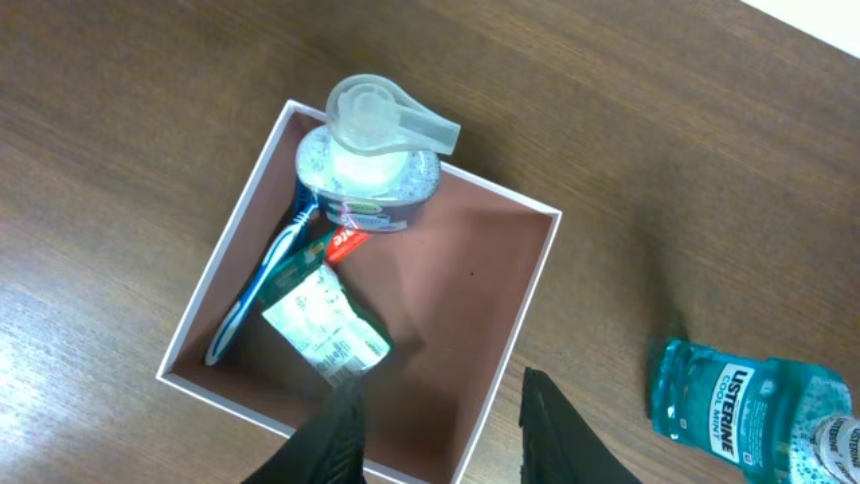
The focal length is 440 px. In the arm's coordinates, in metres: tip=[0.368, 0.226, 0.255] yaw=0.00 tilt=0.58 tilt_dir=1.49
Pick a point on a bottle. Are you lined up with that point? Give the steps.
Bottle: at (759, 412)
Going straight down, the gripper lands at: (411, 331)
Offset right in the picture ~ 0.197 m
Offset up in the picture ~ -0.039 m
Picture right, in the arm's axes = (cos(yaw), sin(yaw)) = (cos(0.00), sin(0.00)) = (1.000, 0.000)
Picture up, in the arm's axes = (-sin(yaw), cos(yaw)) = (0.000, 1.000)
Move = offset right * picture right + offset up * picture up = 0.197 * (1.000, 0.000) + (-0.039) * (0.000, 1.000) = (0.197, -0.039) m
Target = tip + move = (0.368, 0.226) + (0.197, -0.039) = (0.565, 0.187) m
Length of the move = sqrt(0.197**2 + (-0.039)**2) = 0.201 m
Lined up (within 0.02 m)? 0.201 >= 0.02, so no
